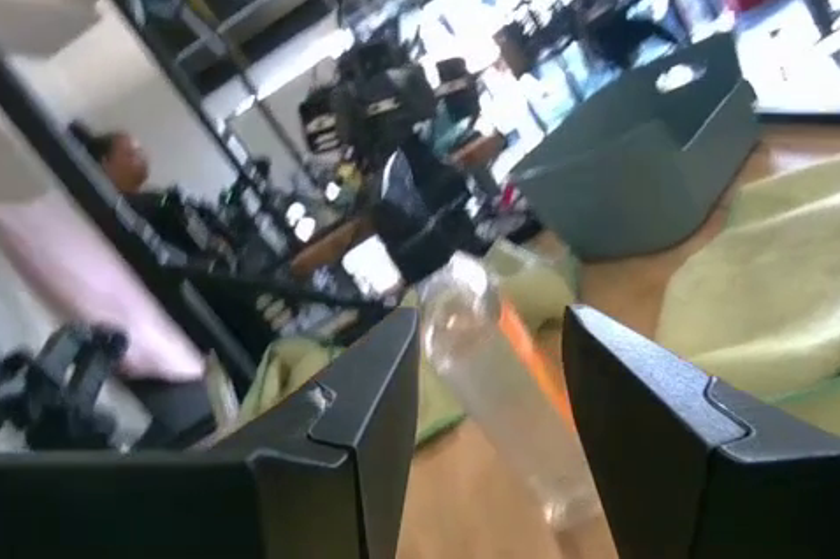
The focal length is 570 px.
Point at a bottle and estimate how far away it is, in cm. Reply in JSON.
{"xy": [478, 347], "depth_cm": 28.4}
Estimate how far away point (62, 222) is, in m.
3.473
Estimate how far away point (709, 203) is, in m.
0.546
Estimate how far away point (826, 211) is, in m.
0.361
